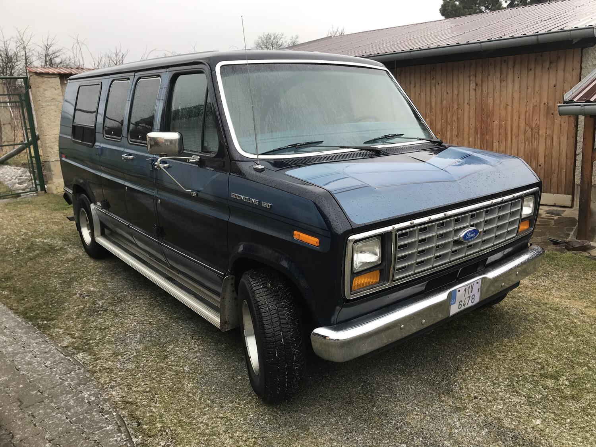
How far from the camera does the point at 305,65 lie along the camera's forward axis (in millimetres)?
3775

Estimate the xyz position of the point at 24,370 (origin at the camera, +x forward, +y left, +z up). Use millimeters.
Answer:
(3654, 2050, -1106)

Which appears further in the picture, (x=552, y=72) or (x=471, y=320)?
(x=552, y=72)

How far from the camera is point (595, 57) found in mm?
7555

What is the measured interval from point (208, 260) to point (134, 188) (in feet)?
4.46

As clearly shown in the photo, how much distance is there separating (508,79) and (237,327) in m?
7.05

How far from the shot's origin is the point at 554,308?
4.36 m

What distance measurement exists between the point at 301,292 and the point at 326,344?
1.13ft

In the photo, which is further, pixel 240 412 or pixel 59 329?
pixel 59 329

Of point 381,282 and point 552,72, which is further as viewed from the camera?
point 552,72

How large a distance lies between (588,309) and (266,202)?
3234mm

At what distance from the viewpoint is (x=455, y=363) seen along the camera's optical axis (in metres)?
3.53

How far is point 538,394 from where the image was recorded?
315 cm

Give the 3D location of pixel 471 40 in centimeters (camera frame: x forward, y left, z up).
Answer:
(816, -291, 306)

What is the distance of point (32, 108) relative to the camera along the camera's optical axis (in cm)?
1066

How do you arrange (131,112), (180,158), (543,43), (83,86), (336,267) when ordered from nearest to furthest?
(336,267) < (180,158) < (131,112) < (83,86) < (543,43)

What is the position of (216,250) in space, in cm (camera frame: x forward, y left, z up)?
(347, 58, -19)

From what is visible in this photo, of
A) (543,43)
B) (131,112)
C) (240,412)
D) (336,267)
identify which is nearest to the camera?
(336,267)

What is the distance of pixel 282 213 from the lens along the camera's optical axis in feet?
9.18

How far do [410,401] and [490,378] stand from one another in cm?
65

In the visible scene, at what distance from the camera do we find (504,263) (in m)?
3.44

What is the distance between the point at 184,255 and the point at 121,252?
1.58 meters

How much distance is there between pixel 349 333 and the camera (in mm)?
2615
